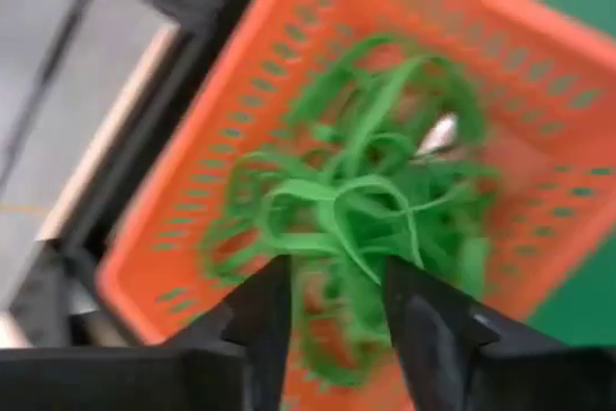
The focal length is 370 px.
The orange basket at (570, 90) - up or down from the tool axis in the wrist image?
Up
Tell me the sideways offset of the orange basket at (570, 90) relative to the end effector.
Right: 64 millimeters
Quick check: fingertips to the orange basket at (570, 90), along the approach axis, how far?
~10 millimeters
